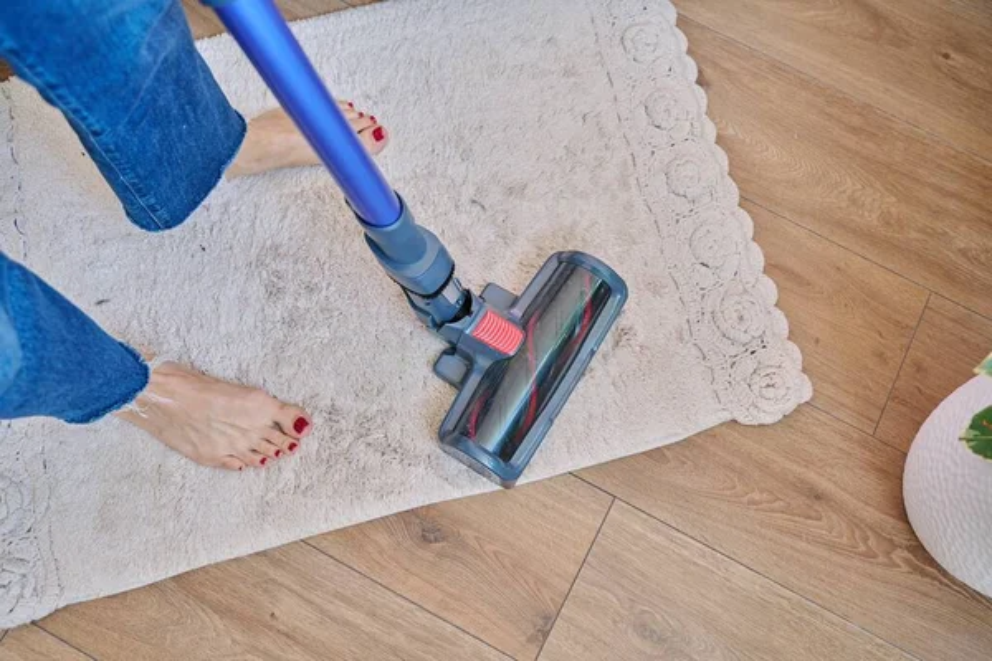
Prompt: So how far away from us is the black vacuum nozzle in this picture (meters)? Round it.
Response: 1.2

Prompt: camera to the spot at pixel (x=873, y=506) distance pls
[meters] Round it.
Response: 1.3

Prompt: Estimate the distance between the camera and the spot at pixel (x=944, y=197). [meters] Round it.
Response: 1.4

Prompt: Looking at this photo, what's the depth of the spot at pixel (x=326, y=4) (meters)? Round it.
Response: 1.5

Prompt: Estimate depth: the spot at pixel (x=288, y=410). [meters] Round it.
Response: 1.3

